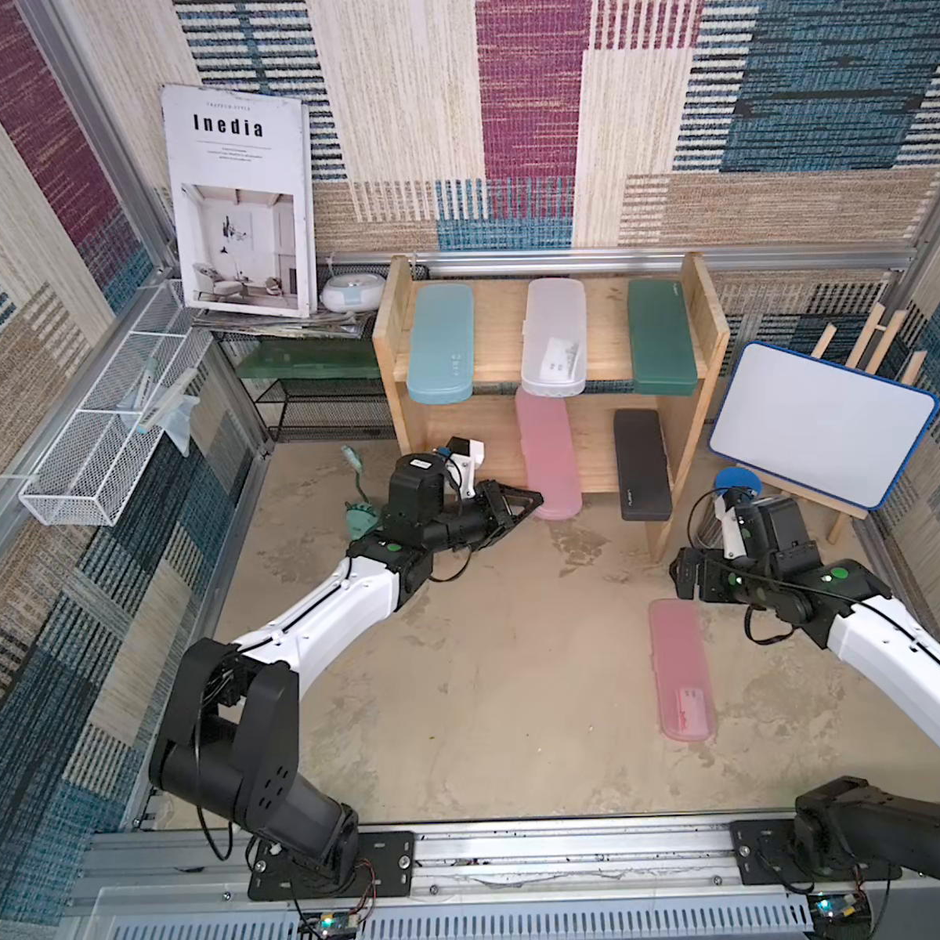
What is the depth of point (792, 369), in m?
0.961
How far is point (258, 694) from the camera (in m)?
0.444
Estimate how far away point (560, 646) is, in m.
0.941
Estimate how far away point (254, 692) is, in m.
0.445
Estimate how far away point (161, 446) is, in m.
0.749
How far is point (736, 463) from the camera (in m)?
1.066
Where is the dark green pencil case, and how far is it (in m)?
(663, 362), 0.699 m
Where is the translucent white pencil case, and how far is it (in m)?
(553, 344), 0.704 m
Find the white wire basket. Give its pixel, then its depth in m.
(89, 471), 0.720 m
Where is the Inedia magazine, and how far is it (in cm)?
(243, 184), 78.2 cm
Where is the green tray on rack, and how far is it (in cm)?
(274, 359), 100.4 cm
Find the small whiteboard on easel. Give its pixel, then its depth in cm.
(830, 438), 92.9 cm
